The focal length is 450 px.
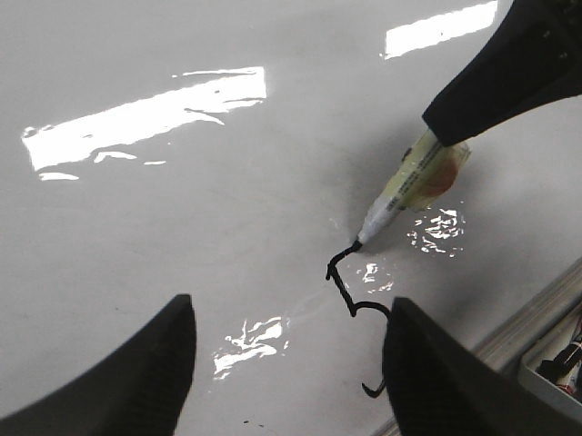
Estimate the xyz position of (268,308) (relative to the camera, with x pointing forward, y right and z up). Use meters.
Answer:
(0.234, -0.012, -0.057)

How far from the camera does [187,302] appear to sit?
10.8cm

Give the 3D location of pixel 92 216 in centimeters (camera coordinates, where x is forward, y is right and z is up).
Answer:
(21.5, -9.5, -0.8)

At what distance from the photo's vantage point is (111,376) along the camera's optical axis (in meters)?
0.075

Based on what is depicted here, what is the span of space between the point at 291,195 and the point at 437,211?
0.106 meters

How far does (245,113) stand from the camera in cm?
26.6

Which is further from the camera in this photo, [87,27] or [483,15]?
[483,15]

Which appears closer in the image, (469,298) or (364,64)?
(469,298)

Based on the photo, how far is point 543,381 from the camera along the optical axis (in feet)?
1.383

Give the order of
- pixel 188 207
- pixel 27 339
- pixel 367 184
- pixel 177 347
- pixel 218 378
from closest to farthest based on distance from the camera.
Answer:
pixel 177 347, pixel 27 339, pixel 218 378, pixel 188 207, pixel 367 184

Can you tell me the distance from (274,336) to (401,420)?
13.5cm

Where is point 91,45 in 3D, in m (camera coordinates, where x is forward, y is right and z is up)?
(0.241, -0.107, 0.082)

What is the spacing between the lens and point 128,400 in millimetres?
71

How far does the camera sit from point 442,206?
303mm

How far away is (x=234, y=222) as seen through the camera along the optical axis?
242 millimetres

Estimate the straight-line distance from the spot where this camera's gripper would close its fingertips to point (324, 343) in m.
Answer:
0.132

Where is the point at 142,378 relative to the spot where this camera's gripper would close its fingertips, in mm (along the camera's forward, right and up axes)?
(-39, -25, 3)

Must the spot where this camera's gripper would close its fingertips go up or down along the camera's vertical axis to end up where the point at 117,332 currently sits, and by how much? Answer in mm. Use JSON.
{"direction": "down", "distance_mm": 27}

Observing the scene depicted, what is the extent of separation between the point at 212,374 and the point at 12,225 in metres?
0.113

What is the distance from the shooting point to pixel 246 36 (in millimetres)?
284

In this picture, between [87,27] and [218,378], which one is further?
[87,27]

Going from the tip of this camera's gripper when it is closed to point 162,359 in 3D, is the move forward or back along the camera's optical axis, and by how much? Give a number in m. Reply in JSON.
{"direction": "back", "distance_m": 0.029}

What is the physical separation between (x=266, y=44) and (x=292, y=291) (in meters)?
0.157

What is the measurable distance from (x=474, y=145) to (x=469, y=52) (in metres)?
0.086

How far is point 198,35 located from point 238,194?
101 millimetres

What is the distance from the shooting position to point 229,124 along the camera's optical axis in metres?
0.260

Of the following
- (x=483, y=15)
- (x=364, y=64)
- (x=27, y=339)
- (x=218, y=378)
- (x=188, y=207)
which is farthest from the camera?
(x=483, y=15)
